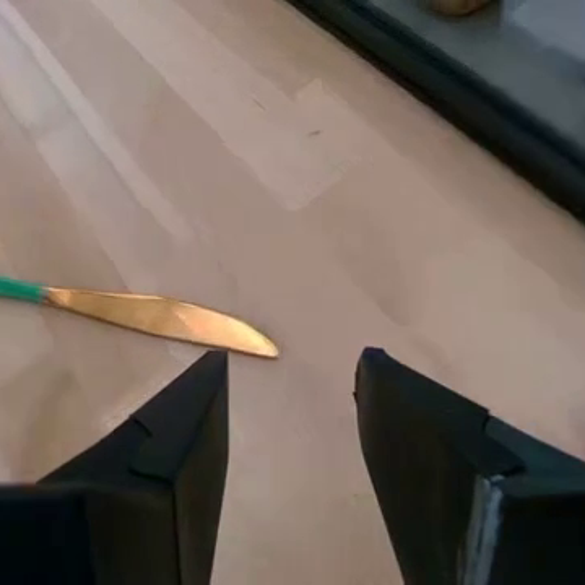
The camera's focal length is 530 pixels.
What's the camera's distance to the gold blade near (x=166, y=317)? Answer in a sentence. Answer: In camera coordinates, the gold blade near (x=166, y=317) has a depth of 26.6 cm.
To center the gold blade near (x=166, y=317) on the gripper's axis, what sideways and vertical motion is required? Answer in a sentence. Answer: The alignment correction needed for the gold blade near (x=166, y=317) in gripper coordinates is 4.9 cm to the left and 4.9 cm down.
